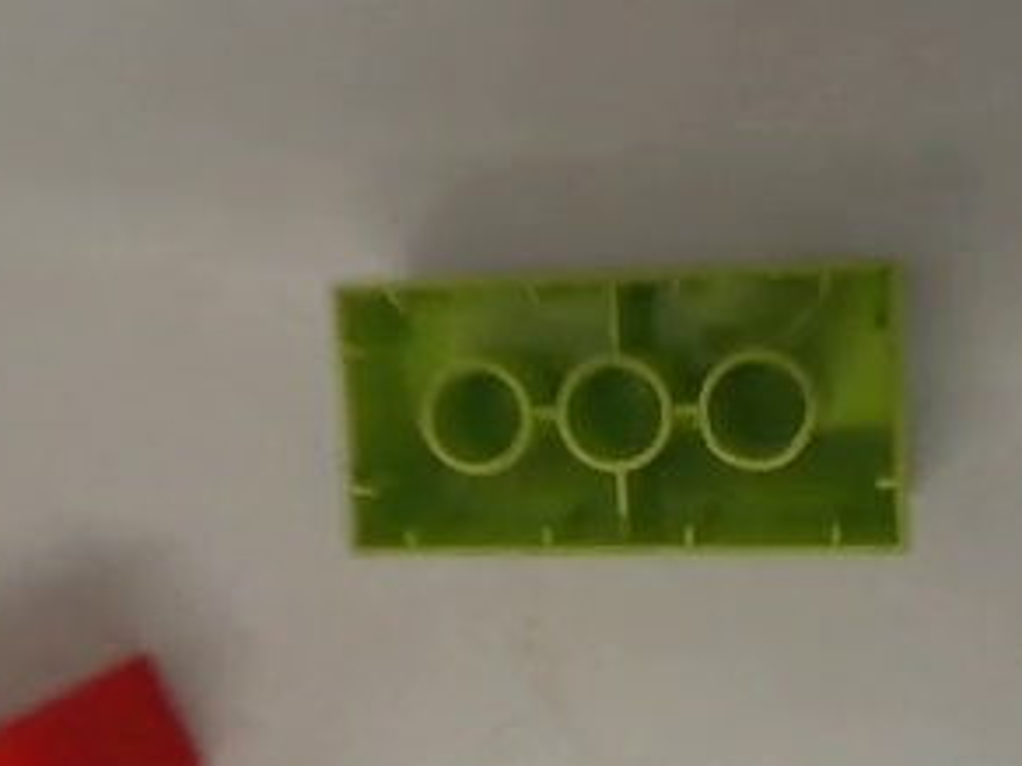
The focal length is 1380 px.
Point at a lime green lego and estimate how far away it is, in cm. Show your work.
Pixel: (705, 407)
Edge pixels: (349, 412), (902, 406)
Apparent size = √((902 − 349)² + (412 − 406)²) = 553 px
Physical size ≈ 6.2 cm
Distance from the camera = focal length × physical size ÷ apparent size = 1380 × 6.2 ÷ 553 = 15.5 cm
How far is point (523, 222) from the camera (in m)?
0.174
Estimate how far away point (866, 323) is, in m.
0.150
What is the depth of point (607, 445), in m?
0.154
